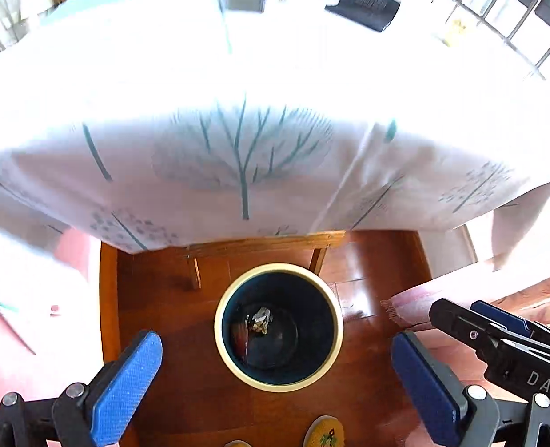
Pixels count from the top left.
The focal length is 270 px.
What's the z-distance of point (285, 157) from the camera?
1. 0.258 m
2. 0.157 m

2.

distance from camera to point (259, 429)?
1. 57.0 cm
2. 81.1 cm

1.

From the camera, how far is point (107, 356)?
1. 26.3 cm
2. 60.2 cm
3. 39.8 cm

3.

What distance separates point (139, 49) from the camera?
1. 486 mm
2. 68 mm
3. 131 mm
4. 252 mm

3.

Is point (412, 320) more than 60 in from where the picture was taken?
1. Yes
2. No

2.

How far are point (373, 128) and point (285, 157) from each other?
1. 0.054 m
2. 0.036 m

1.

